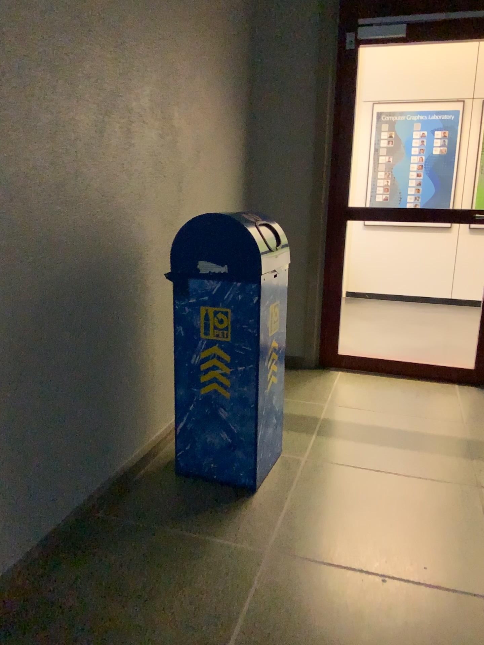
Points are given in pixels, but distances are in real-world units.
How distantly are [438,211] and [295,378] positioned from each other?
1.40m

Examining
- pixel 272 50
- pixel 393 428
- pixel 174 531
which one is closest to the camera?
pixel 174 531

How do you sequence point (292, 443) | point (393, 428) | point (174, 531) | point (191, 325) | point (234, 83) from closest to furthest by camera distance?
point (174, 531)
point (191, 325)
point (292, 443)
point (393, 428)
point (234, 83)

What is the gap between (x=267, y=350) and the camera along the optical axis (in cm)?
221

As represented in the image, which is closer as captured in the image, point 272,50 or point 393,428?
point 393,428

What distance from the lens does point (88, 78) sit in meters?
1.74

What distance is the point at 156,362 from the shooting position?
2.36 meters

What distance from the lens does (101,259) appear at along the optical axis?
6.30 feet

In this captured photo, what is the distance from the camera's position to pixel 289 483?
220 cm

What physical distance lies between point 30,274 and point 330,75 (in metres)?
2.50

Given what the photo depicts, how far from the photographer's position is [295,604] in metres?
1.55

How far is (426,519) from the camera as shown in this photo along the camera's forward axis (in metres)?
1.97

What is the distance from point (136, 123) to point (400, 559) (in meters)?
1.82

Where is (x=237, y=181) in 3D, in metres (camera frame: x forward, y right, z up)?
(3.41, -0.03, 0.86)

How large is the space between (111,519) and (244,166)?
7.86 ft

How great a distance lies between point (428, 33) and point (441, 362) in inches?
81.4

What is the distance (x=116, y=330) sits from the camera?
2082mm

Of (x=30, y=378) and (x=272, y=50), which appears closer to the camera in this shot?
(x=30, y=378)

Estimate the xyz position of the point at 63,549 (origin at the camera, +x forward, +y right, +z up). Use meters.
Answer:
(1.75, -0.58, -0.77)

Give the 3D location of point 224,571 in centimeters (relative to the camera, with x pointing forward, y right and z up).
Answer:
(167, -5, -80)

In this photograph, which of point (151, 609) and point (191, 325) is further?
point (191, 325)

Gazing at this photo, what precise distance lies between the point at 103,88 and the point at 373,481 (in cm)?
184

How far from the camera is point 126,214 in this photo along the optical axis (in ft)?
6.78
